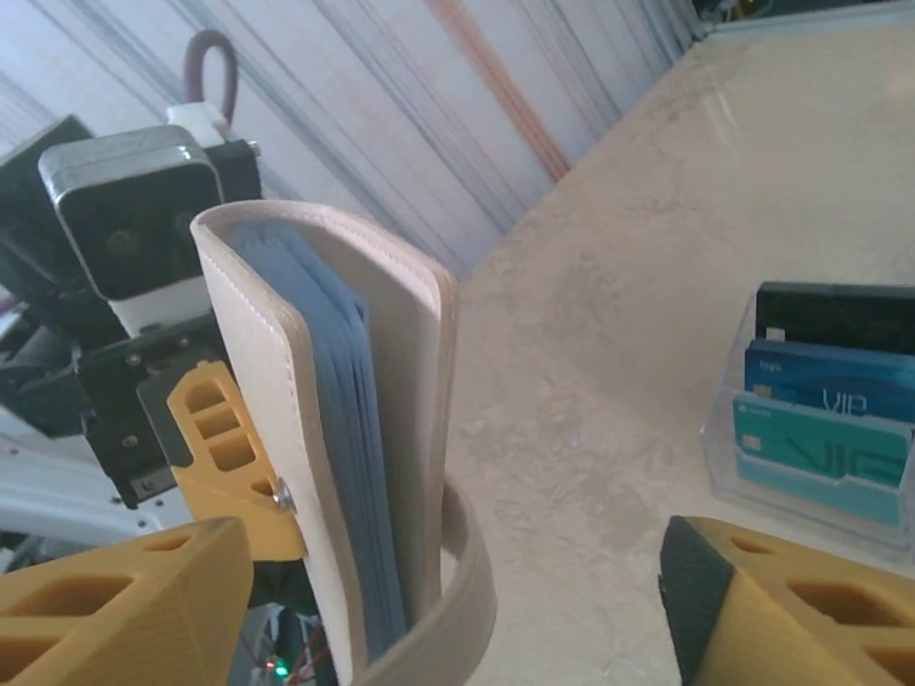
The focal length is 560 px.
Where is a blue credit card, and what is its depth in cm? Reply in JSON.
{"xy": [837, 379], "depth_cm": 30.3}
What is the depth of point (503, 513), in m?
0.46
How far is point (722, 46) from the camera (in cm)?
69.5
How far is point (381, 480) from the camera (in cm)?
9.6
